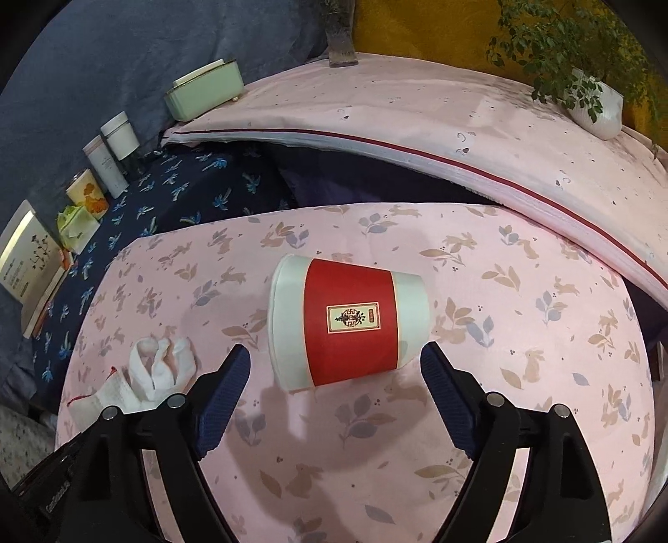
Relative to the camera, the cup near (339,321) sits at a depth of 13.2 cm.
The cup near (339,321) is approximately 8.6 cm in width.
